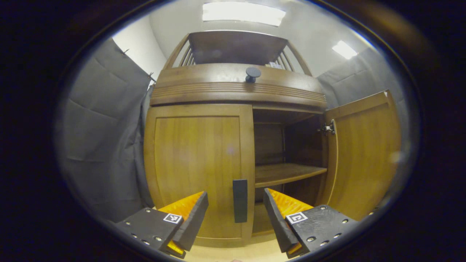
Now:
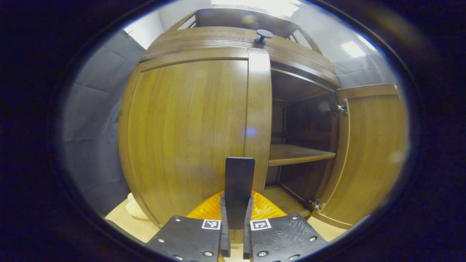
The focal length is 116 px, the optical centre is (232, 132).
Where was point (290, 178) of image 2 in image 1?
[293, 192]
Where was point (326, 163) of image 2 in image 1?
[320, 177]
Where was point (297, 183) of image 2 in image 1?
[299, 196]
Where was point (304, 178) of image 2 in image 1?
[304, 191]
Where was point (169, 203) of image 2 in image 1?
hidden
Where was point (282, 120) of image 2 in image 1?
[281, 140]
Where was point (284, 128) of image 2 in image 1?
[284, 148]
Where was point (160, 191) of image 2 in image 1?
hidden
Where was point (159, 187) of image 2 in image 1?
hidden
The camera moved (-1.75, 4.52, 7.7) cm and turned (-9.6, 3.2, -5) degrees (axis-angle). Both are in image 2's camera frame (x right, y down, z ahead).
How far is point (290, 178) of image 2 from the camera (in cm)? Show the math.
Match in image 1: (293, 192)
Lens distortion: too large to triangulate
Estimated depth ≈ 49.6 cm
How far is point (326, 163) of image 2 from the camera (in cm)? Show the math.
Match in image 1: (320, 177)
Lens distortion: too large to triangulate
Estimated depth ≈ 28.5 cm
